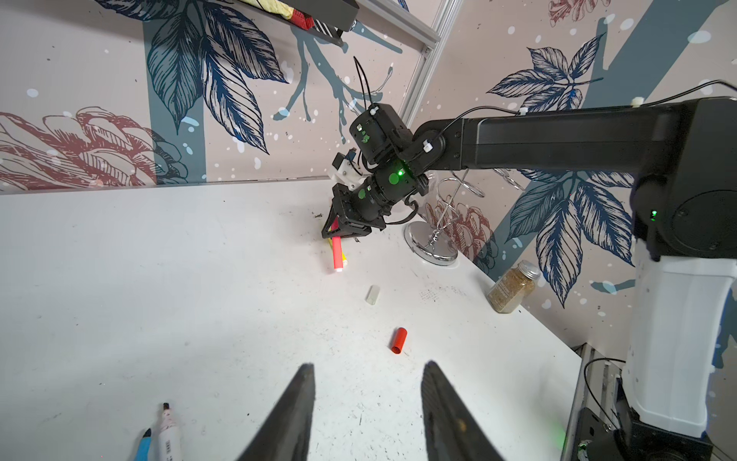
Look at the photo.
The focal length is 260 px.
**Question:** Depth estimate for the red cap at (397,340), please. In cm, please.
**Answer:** 40.8 centimeters

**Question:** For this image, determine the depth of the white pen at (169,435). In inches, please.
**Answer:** 9.2 inches

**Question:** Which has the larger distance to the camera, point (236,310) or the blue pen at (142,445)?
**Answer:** point (236,310)

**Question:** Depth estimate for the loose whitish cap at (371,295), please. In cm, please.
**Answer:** 46.9 centimeters

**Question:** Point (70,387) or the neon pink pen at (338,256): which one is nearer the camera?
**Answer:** point (70,387)

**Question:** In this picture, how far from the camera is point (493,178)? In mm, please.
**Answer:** 695 millimeters

